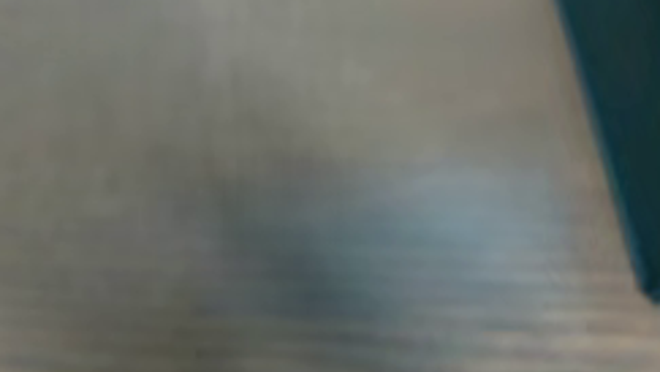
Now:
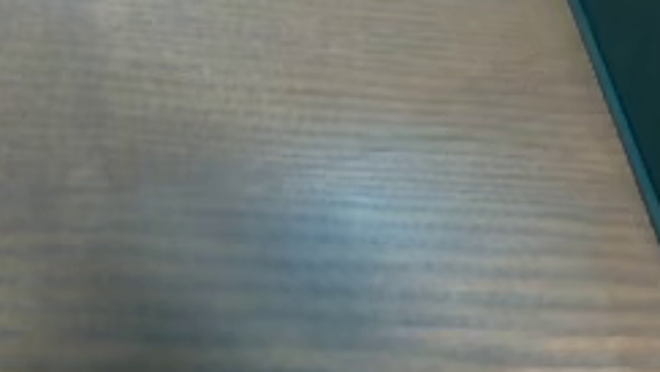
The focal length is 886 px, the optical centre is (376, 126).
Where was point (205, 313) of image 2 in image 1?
[290, 295]
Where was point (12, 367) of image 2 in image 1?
[164, 332]
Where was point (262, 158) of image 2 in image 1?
[329, 183]
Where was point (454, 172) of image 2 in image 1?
[471, 189]
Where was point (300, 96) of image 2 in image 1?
[356, 134]
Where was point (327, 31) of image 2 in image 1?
[377, 81]
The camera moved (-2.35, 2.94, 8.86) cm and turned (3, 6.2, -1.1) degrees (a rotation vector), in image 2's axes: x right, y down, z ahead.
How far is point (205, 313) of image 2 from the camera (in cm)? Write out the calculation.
Same point in image 1: (290, 295)
Lens distortion: small
Without the rotation = (290, 295) rotated by (-3, -6.2, 1.1) degrees = (186, 344)
Parallax in y = 344 - 313 = 31 px
Pixels from centre = 344 - 126 = 218 px
Depth = (focal length × move down - pixels from centre × move ahead) / parallax = (886 × 2.94 - 218 × 8.86) / 31 = (2604.84 - 1931.48) / 31 = 673.36 / 31 = 21.7 cm
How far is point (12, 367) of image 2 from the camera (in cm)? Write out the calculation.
Same point in image 1: (164, 332)
Lens distortion: small
Without the rotation = (164, 332) rotated by (-3, -6.2, 1.1) degrees = (51, 384)
Parallax in x = 51 - 12 = 39 px
Pixels from centre = 51 - 376 = -325 px
Depth = (focal length × move right - pixels from centre × move ahead) / parallax = (886 × (-2.35) - (-325) × 8.86) / 39 = (-2082.1 - (-2879.5)) / 39 = 797.4 / 39 = 20.4 cm
